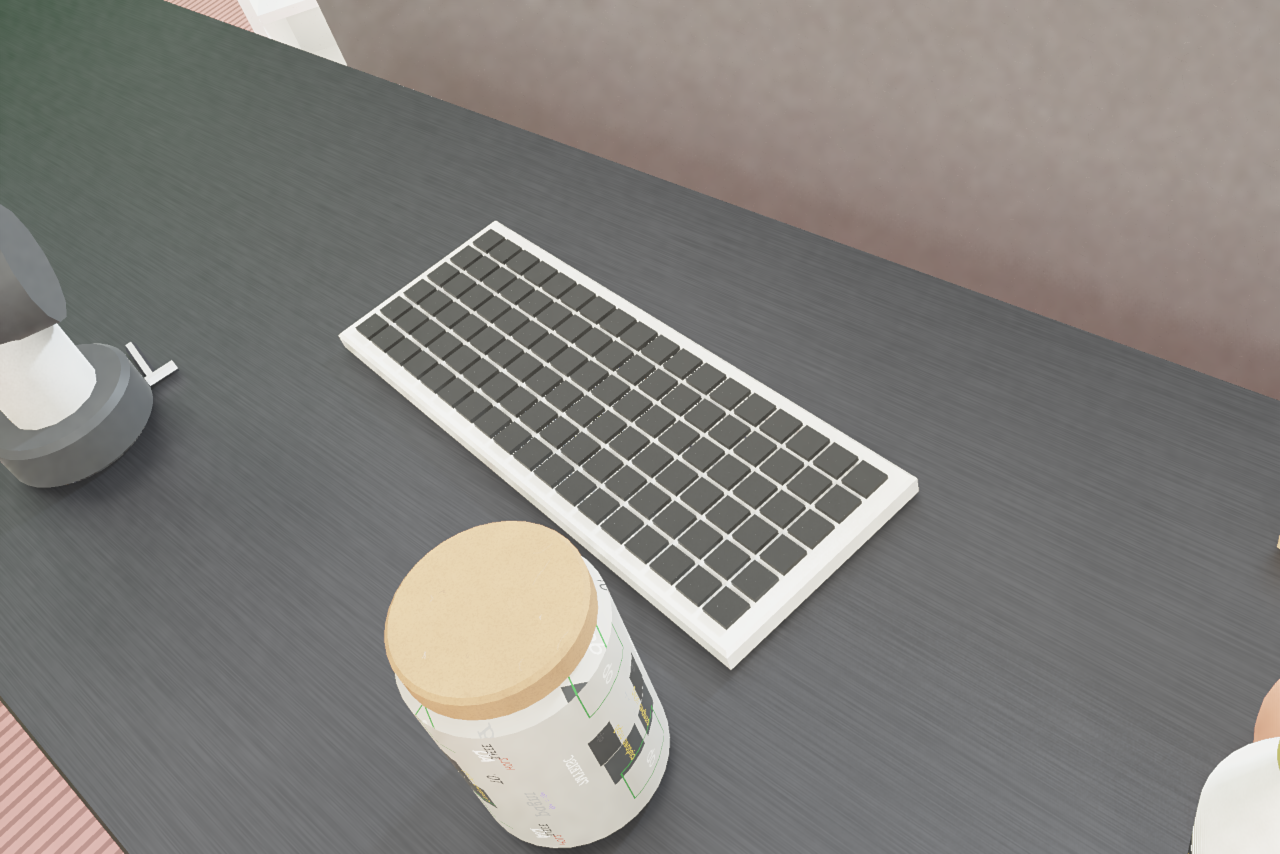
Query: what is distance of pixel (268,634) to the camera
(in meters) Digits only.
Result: 0.639
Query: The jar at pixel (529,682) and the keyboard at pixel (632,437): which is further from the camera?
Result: keyboard
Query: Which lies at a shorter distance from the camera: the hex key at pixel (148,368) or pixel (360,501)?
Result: pixel (360,501)
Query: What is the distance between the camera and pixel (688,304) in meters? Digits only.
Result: 0.729
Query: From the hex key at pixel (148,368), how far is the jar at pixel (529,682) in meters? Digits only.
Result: 0.487
